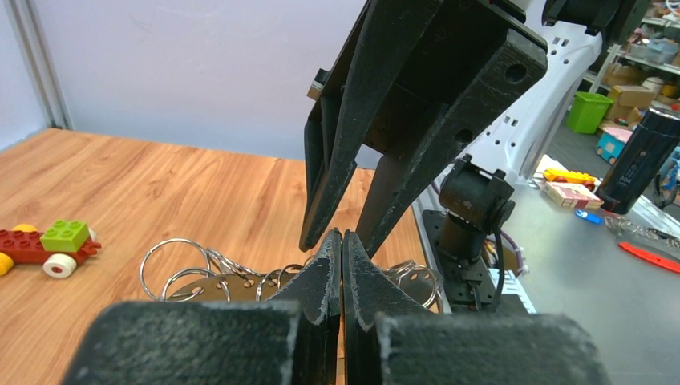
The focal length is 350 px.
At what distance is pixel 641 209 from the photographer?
0.735m

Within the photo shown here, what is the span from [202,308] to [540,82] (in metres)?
0.466

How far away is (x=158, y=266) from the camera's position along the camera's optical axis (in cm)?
42.7

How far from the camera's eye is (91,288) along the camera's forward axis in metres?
0.388

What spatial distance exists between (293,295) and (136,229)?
48.2 centimetres

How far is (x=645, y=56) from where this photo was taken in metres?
3.472

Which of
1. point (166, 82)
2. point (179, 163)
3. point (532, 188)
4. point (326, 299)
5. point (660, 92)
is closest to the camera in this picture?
point (326, 299)

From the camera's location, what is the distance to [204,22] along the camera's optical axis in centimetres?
63.2

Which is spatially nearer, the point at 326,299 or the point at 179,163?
the point at 326,299

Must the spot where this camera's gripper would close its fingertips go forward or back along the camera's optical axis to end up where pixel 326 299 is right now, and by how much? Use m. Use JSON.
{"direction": "back", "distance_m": 0.072}

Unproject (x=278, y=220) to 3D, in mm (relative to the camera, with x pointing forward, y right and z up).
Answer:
(538, -105, -38)

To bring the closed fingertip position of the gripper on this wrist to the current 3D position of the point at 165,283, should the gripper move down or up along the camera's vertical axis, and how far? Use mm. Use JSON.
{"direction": "down", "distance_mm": 86}

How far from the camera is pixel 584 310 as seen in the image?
470mm

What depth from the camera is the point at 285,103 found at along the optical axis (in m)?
0.720

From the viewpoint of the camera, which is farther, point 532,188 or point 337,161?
point 532,188

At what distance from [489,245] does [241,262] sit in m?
0.386

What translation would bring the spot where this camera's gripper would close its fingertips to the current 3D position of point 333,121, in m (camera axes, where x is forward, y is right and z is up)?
(0.025, -0.005, 0.055)

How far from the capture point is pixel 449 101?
0.492 feet

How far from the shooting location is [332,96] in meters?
0.178

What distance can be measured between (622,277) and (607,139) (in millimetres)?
3587

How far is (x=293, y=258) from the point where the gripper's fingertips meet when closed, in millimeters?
339

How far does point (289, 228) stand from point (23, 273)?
0.314 metres

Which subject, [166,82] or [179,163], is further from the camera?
[166,82]

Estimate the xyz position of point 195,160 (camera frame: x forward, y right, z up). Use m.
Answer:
(0.648, -0.283, 0.067)

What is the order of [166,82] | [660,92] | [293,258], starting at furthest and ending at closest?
[660,92] → [166,82] → [293,258]

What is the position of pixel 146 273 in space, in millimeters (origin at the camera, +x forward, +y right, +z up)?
(416, -242, -94)

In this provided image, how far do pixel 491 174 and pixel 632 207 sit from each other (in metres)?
0.531
